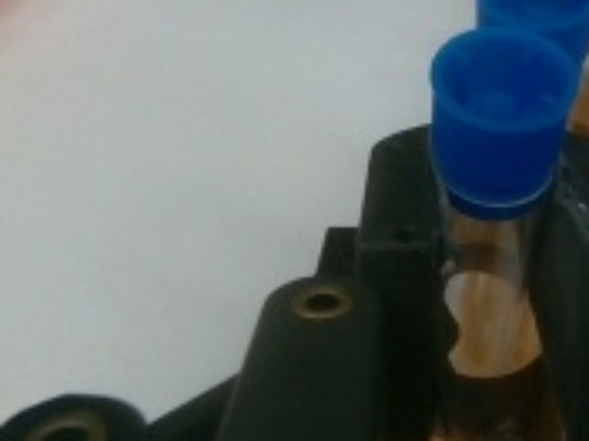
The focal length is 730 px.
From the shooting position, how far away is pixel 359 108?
0.823 ft

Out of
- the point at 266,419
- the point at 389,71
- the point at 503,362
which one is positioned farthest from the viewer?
the point at 389,71

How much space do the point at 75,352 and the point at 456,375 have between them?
0.489ft

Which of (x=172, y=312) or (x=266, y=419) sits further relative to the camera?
(x=172, y=312)

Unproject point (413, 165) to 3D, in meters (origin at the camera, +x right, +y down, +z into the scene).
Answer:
(0.014, -0.006, 0.084)

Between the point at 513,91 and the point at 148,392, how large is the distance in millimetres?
156

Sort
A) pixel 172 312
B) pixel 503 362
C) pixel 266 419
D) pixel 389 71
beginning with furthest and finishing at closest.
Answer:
pixel 389 71 → pixel 172 312 → pixel 503 362 → pixel 266 419

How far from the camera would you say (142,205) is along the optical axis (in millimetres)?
239

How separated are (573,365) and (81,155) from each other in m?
0.21

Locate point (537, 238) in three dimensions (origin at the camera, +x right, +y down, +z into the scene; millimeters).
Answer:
(28, 2, 81)

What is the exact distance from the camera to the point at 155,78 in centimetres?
27.2

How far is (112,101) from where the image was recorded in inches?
10.52

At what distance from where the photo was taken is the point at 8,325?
0.22m

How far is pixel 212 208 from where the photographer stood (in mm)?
234

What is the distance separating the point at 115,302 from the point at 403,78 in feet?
0.40

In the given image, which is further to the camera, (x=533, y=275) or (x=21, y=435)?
(x=533, y=275)

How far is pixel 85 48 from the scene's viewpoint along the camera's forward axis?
0.29 metres

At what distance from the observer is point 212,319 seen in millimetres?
211

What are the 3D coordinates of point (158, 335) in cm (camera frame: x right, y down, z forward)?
(-3.6, 3.1, 21.1)

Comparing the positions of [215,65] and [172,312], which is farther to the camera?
[215,65]

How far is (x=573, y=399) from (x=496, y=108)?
1.26 inches

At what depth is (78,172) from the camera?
25.0 centimetres
